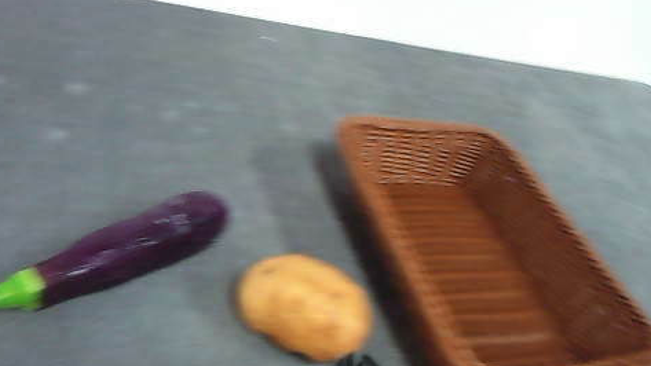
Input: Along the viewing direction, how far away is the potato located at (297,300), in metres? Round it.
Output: 0.40
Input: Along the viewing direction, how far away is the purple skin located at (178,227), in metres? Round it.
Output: 0.43
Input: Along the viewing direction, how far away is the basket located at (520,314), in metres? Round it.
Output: 0.54
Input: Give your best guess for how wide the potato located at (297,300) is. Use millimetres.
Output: 62
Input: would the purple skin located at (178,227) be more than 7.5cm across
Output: No.
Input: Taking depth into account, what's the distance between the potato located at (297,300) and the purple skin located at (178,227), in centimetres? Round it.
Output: 10
